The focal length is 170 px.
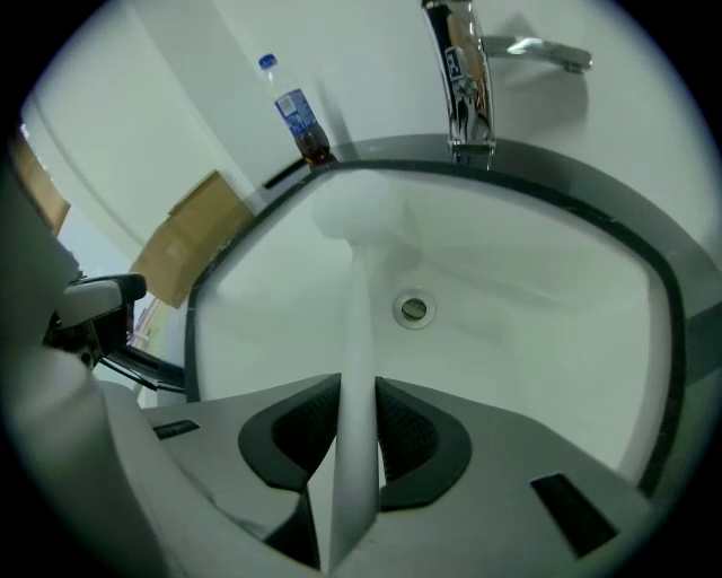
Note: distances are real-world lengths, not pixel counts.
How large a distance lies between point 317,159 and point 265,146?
0.928 ft

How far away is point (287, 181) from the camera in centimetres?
33.8

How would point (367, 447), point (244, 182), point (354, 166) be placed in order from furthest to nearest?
point (244, 182) → point (354, 166) → point (367, 447)

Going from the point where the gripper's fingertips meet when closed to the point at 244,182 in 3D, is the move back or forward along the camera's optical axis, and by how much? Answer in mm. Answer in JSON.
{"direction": "forward", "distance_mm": 386}

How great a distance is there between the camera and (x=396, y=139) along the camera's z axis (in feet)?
0.789

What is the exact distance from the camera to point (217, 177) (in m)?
0.596

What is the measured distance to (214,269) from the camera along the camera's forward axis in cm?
23.4

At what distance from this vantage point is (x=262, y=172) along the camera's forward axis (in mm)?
454

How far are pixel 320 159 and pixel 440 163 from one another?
0.972ft

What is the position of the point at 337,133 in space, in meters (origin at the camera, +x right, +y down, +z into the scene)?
(-0.057, -0.388, 0.338)

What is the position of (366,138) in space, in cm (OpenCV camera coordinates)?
(1.2, -33.0, 30.3)

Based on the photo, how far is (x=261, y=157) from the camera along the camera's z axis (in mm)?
424

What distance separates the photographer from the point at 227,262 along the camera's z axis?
9.57 inches

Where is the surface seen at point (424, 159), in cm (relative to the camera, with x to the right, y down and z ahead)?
(7.5, -15.1, 16.4)

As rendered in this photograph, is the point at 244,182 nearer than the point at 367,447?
No

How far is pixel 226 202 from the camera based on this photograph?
0.684 m

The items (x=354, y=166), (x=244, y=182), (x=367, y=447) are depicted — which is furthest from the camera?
(x=244, y=182)

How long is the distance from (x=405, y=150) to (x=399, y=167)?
0.052 m

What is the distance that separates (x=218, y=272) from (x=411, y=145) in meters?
0.370

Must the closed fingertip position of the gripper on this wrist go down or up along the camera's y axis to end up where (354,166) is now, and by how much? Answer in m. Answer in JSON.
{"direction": "up", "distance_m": 0.237}

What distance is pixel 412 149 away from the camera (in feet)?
0.629

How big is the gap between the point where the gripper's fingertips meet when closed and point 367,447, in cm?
4.9

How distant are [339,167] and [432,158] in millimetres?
159

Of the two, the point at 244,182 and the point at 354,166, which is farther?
the point at 244,182
